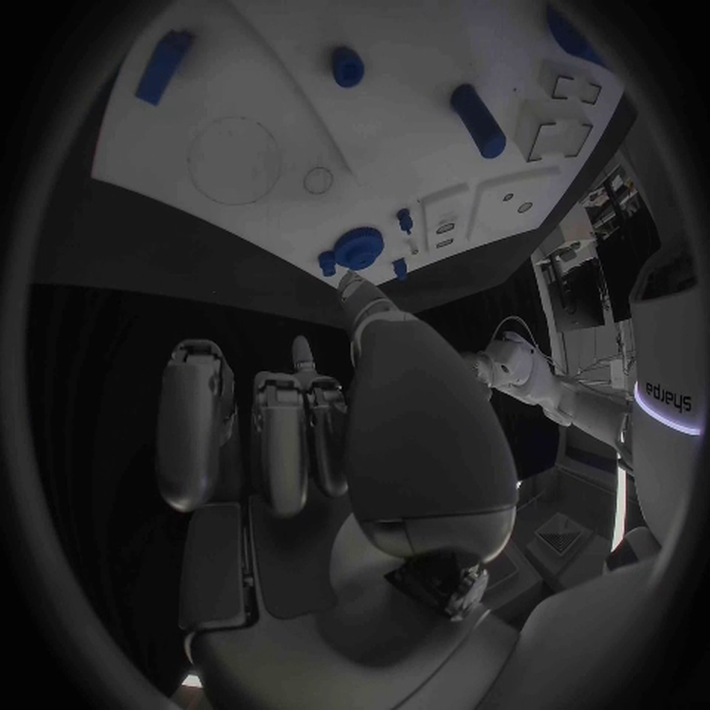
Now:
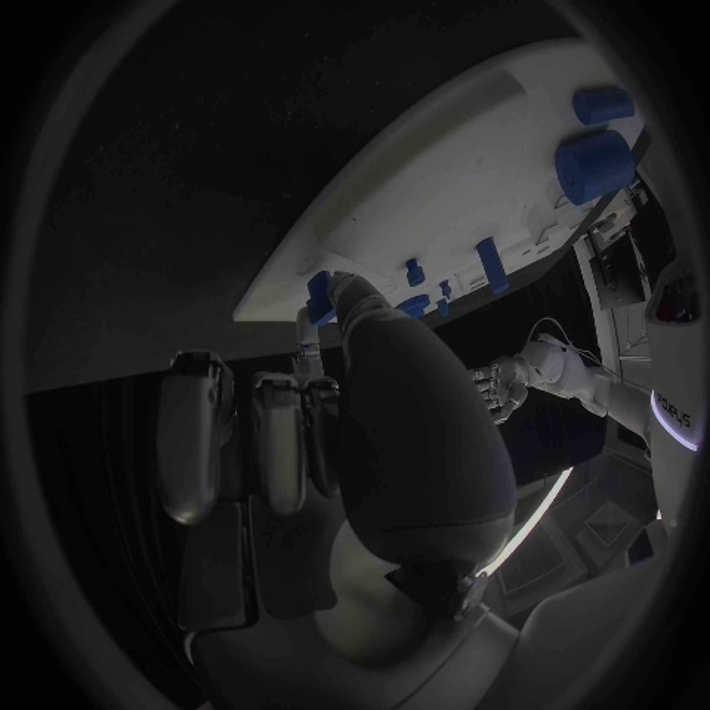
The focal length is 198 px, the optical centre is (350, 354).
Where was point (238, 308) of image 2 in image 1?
[101, 153]
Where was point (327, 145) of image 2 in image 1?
out of view
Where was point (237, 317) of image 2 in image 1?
[98, 169]
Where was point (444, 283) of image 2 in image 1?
[403, 211]
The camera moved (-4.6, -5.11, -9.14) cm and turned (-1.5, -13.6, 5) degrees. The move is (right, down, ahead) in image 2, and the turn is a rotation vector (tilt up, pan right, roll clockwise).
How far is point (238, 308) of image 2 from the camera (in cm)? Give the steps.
Match in image 1: (101, 153)
Lens distortion: too large to triangulate
Depth ≈ 15.5 cm
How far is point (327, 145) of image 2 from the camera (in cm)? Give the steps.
Match in image 1: out of view, so can't triangulate
Depth ≈ 6.7 cm
